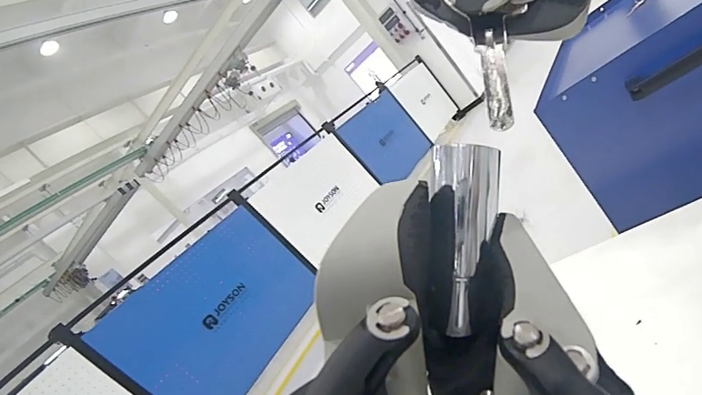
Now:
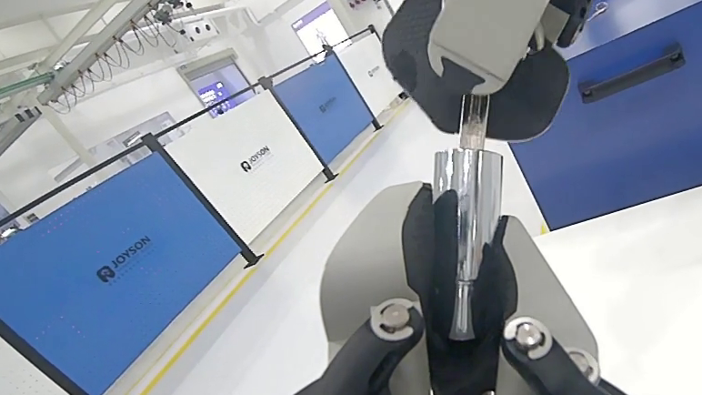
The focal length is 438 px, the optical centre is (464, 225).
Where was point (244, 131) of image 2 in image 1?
[314, 175]
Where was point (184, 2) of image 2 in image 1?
[248, 66]
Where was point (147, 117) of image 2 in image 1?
[230, 175]
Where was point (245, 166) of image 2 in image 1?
[320, 207]
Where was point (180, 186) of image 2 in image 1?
[265, 233]
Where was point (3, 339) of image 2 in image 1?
[127, 390]
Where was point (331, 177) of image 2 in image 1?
hidden
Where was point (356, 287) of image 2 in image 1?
moved
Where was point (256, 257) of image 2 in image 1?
hidden
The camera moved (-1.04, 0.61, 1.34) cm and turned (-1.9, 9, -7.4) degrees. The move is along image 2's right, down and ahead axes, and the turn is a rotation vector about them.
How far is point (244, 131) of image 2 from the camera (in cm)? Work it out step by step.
Match in image 1: (314, 175)
Lens distortion: small
Without the rotation = (314, 175) rotated by (1.9, -9, 7.4) degrees = (241, 131)
Parallax in x = 241 - 244 = -3 px, too small to triangulate
Estimated depth ≈ 371.8 cm
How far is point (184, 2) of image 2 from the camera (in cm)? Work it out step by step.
Match in image 1: (248, 66)
Lens distortion: too large to triangulate
Estimated depth ≈ 509.2 cm
